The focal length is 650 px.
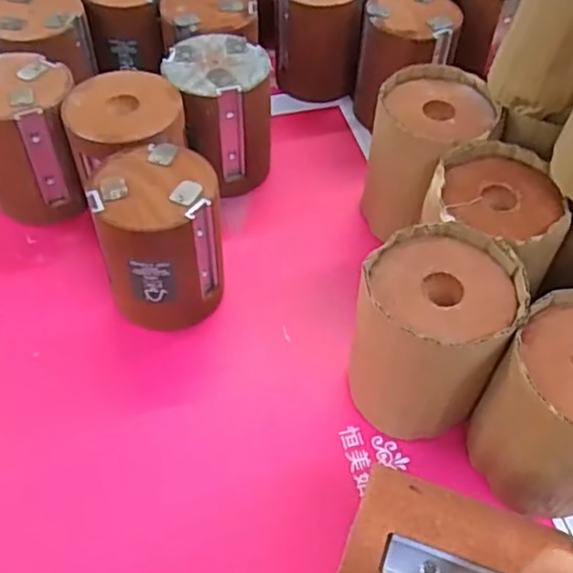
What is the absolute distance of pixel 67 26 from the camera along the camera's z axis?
0.503 metres

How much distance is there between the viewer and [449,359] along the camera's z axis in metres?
0.328

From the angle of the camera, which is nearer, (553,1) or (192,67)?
(553,1)

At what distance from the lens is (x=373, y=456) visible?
39.9 cm

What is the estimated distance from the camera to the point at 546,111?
1.362ft

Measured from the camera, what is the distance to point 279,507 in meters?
0.389

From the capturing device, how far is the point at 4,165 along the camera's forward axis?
46.6 cm

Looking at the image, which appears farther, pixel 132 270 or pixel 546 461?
pixel 132 270

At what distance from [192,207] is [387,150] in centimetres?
14.4

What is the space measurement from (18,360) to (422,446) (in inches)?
10.58

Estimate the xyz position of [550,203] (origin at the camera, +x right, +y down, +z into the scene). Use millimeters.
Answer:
(162, -51, 396)

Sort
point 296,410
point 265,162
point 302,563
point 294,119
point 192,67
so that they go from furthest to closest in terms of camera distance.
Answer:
point 294,119, point 265,162, point 192,67, point 296,410, point 302,563

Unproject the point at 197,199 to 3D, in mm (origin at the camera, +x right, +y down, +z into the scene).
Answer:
(-53, -52, 391)

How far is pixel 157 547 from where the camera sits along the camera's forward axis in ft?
1.248

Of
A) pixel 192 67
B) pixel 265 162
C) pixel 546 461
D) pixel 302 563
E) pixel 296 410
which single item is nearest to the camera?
pixel 546 461

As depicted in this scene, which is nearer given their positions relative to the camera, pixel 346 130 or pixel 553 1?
pixel 553 1

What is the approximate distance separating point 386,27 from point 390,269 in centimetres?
25.0

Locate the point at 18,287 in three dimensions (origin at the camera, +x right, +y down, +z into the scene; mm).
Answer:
(-192, 1, 471)

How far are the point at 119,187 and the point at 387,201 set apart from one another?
18.7cm

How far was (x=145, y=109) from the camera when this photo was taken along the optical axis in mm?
439

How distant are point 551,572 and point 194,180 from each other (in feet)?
0.921

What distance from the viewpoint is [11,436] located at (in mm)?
409

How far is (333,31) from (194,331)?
283mm
